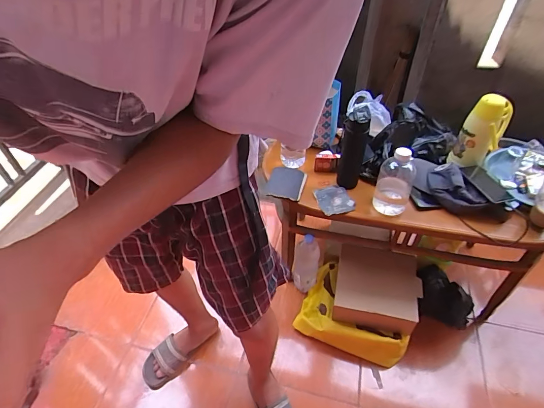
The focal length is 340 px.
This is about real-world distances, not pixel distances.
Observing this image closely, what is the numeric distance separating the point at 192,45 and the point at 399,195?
2.967 feet

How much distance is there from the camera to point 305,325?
1257 millimetres

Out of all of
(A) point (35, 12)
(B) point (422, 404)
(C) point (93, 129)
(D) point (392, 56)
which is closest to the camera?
(A) point (35, 12)

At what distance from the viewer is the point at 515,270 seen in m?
1.078

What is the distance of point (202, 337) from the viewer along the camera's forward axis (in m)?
1.188

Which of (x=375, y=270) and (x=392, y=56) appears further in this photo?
(x=392, y=56)

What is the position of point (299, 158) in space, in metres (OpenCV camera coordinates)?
(0.098, -0.160, 1.215)

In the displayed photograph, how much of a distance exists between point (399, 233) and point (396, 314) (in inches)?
11.52

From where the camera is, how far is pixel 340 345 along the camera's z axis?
119.7cm

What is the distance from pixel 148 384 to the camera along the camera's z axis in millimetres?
1160

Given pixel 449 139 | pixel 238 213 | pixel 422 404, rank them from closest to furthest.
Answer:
pixel 238 213 → pixel 422 404 → pixel 449 139

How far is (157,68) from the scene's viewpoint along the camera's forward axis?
0.815ft

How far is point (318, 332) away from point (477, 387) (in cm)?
59.9

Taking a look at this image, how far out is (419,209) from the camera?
106.7 cm

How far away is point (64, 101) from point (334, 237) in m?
0.986

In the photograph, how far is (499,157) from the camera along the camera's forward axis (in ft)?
3.897

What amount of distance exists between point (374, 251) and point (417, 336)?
35.8cm

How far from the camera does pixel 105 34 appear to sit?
20.7 cm

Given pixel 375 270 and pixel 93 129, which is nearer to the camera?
pixel 93 129

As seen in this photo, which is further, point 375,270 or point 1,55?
point 375,270

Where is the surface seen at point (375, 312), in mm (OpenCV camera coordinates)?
(366, 385, 1219)

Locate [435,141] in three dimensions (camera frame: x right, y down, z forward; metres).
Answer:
(0.568, -0.218, 1.199)

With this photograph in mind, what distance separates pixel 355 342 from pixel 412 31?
130.1 centimetres
